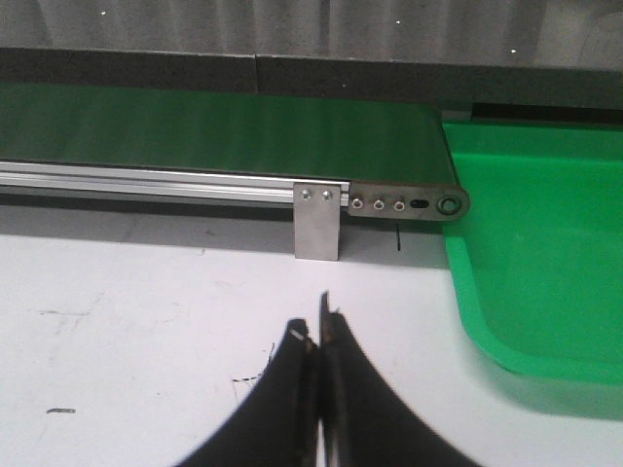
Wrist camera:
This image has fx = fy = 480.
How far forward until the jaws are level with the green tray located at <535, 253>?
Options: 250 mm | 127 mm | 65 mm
250 mm
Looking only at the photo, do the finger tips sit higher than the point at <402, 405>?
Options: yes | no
yes
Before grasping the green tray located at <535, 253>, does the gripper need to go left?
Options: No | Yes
No
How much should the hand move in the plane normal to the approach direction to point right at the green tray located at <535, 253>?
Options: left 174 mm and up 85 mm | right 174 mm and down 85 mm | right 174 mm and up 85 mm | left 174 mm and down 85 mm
right 174 mm and down 85 mm
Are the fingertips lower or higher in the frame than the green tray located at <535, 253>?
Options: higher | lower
lower
